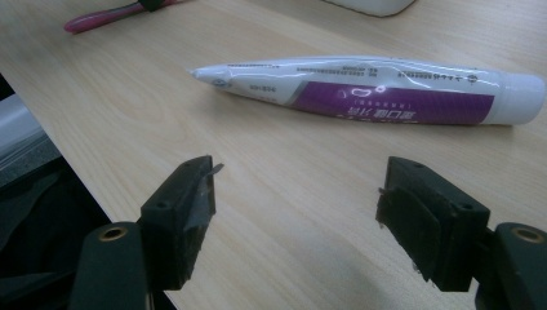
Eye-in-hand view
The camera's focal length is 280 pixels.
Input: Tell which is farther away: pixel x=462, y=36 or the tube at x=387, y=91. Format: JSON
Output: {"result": "pixel x=462, y=36"}
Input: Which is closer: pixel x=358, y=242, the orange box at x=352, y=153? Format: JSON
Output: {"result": null}
